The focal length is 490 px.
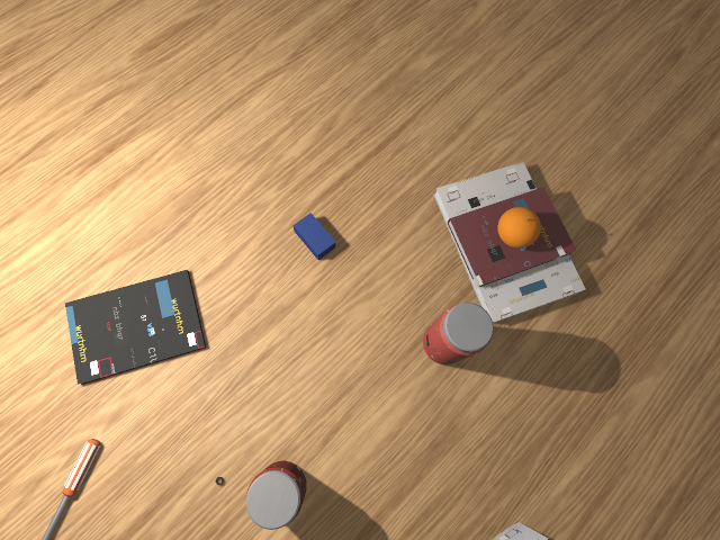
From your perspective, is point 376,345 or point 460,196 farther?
point 460,196

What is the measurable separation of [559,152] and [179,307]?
698 millimetres

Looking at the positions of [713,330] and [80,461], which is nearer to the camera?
[80,461]

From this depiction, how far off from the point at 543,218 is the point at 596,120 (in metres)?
0.260

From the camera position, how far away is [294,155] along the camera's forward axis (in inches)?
33.16

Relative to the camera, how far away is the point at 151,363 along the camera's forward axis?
0.728m

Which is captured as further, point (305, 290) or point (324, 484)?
point (305, 290)

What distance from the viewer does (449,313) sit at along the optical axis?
2.054 feet

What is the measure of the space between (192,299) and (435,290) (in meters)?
0.380

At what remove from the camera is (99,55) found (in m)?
0.877

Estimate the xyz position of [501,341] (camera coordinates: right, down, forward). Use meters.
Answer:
(0.222, 0.112, 0.769)

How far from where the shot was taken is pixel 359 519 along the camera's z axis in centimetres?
68.5

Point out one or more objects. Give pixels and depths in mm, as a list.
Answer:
- book [134, 326]: 733 mm
- jar [276, 495]: 578 mm
- screwdriver [74, 480]: 663 mm

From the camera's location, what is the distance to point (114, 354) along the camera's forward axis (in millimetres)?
720

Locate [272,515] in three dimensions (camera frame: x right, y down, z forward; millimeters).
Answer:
(-102, 287, 571)

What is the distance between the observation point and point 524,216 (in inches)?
28.49

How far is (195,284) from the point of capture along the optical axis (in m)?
0.768

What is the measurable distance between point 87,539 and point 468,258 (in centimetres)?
66.6
